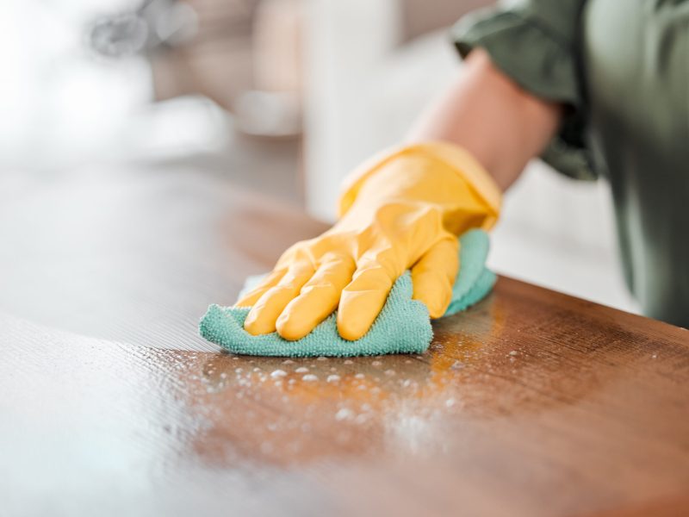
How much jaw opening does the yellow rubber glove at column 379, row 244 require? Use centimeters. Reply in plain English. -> For the yellow rubber glove at column 379, row 244, the width is 11 cm.
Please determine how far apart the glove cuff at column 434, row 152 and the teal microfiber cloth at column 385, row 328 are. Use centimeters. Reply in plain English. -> The actual distance between the glove cuff at column 434, row 152 and the teal microfiber cloth at column 385, row 328 is close to 24 cm.
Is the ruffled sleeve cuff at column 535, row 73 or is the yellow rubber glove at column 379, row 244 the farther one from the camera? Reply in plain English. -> As for the ruffled sleeve cuff at column 535, row 73 and the yellow rubber glove at column 379, row 244, the farther away is the ruffled sleeve cuff.
